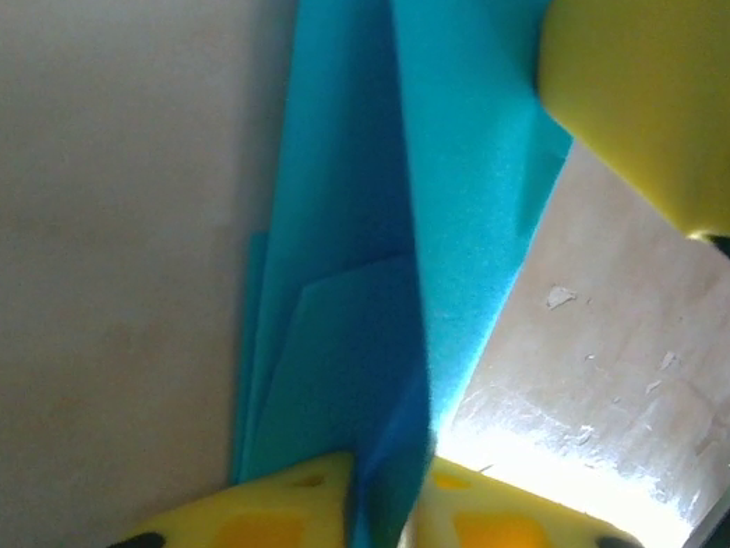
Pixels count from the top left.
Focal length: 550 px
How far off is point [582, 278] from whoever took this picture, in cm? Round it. Maybe 13 centimeters.
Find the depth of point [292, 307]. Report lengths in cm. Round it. Its depth is about 7 centimeters.
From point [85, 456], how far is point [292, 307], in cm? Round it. approx 3 centimeters
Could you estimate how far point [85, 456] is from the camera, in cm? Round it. Approximately 6 centimeters.
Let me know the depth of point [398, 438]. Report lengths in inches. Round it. It's 3 inches away.
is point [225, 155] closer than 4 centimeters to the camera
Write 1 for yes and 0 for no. 0
